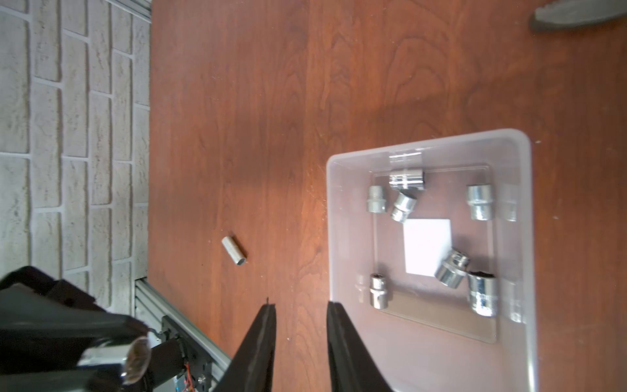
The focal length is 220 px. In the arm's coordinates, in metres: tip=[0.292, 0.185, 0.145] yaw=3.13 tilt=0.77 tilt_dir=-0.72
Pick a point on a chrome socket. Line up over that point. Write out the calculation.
Chrome socket: pixel (377, 279)
Going straight down, the gripper lands at: (391, 252)
Gap right in the picture ≈ -0.009 m
Gap up in the picture ≈ -0.022 m
Picture right, in the arm's axes = (cos(yaw), sin(yaw)) = (cos(3.13), sin(3.13)) = (-1.000, 0.012)
Picture up, in the arm's axes = (-sin(yaw), cos(yaw)) = (-0.012, -1.000)
Move = gap right × picture right + gap up × picture up = -0.009 × (-1.000, 0.012) + (-0.022) × (-0.012, -1.000) = (0.009, 0.022) m
New position = tip + move = (0.292, 0.185) + (0.009, 0.022) = (0.301, 0.207) m
Length of the move = √(0.009² + 0.022²) = 0.024 m
Already lined up (within 0.02 m)? 0.024 ≥ 0.02, so no
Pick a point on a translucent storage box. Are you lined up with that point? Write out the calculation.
Translucent storage box: pixel (436, 347)
Going straight down, the gripper lands at: (391, 252)
Gap right in the picture ≈ 0.036 m
Gap up in the picture ≈ -0.069 m
Picture right, in the arm's axes = (cos(yaw), sin(yaw)) = (cos(3.13), sin(3.13)) = (-1.000, 0.012)
Picture up, in the arm's axes = (-sin(yaw), cos(yaw)) = (-0.012, -1.000)
Move = gap right × picture right + gap up × picture up = 0.036 × (-1.000, 0.012) + (-0.069) × (-0.012, -1.000) = (-0.035, 0.069) m
New position = tip + move = (0.292, 0.185) + (-0.035, 0.069) = (0.257, 0.254) m
Length of the move = √((-0.035)² + 0.069²) = 0.077 m
Lined up (within 0.02 m)? 0.077 ≥ 0.02, so no
